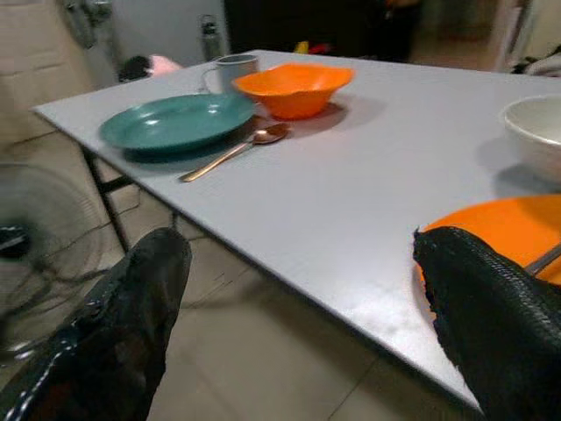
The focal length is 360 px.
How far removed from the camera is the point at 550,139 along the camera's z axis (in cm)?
35.0

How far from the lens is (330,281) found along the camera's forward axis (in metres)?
0.269

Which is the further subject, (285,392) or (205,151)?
(285,392)

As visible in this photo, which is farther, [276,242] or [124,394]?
[276,242]

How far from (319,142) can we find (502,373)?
43.2cm

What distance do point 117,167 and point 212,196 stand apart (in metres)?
0.168

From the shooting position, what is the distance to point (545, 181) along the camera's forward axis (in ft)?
1.128

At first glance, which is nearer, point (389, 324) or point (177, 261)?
point (177, 261)

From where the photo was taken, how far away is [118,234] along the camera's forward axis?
98.0 centimetres

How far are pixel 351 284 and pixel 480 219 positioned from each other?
0.120 meters

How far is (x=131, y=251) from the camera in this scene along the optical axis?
0.267ft

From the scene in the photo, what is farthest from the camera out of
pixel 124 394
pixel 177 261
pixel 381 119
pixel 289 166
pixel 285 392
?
pixel 285 392

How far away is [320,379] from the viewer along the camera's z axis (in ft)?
2.900

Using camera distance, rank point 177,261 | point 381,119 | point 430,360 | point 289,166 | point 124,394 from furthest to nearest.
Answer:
point 381,119
point 289,166
point 430,360
point 177,261
point 124,394

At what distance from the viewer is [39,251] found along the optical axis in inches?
40.32

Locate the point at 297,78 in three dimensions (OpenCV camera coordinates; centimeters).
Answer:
(3.0, -22.5, 61.5)

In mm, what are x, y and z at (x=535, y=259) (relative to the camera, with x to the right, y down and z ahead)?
(183, 37, 253)

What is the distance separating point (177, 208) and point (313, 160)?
0.172 meters

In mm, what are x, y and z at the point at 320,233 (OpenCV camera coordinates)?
(36, 24, 320)

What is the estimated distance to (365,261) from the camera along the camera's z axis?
283 millimetres

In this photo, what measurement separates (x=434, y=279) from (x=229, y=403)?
0.905m

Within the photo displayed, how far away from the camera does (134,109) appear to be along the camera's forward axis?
1.883 ft

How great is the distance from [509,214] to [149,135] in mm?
478
